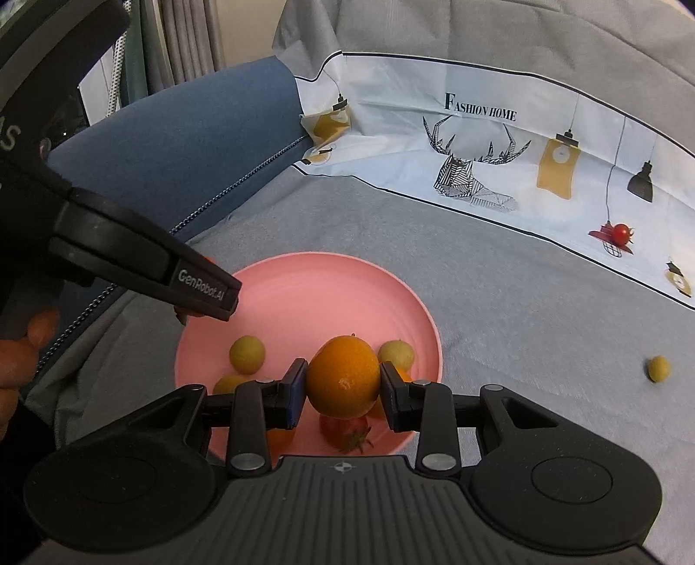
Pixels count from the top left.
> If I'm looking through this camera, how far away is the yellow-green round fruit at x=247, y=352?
23.2 centimetres.
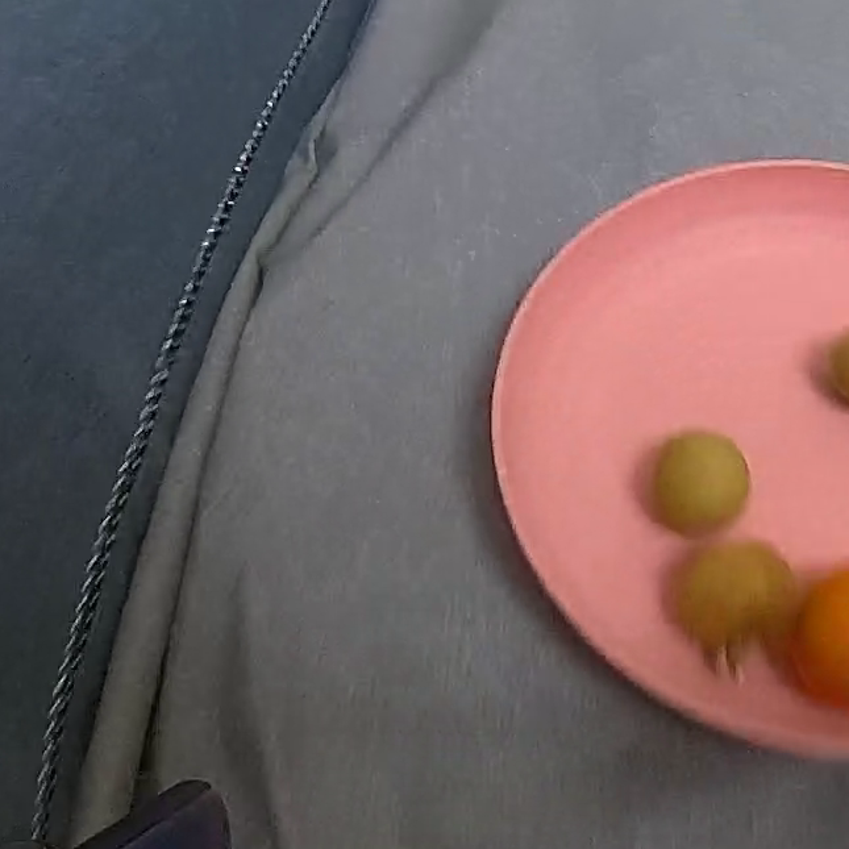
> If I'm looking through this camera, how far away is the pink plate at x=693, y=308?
30.6 centimetres.
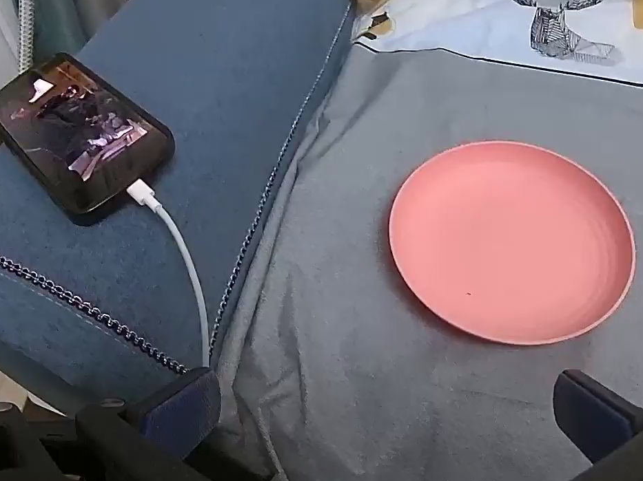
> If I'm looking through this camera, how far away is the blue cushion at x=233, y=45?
37.6 centimetres.
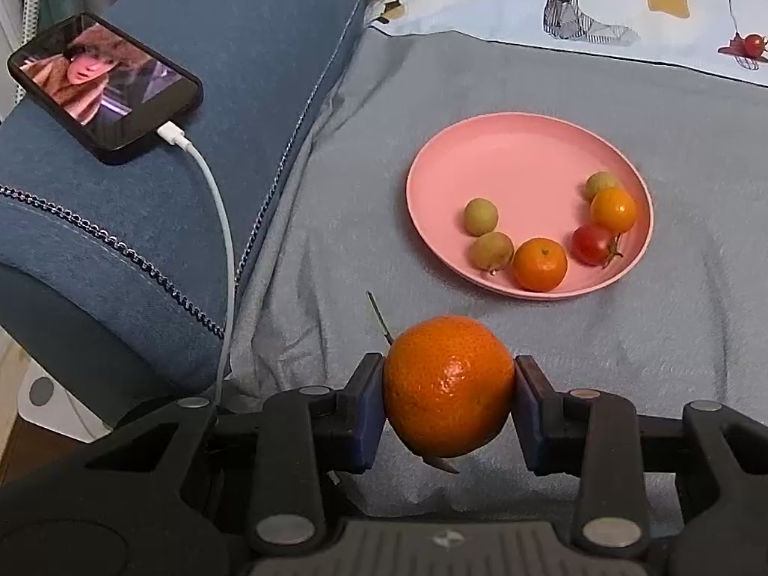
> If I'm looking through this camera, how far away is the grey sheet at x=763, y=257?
43.6 centimetres.
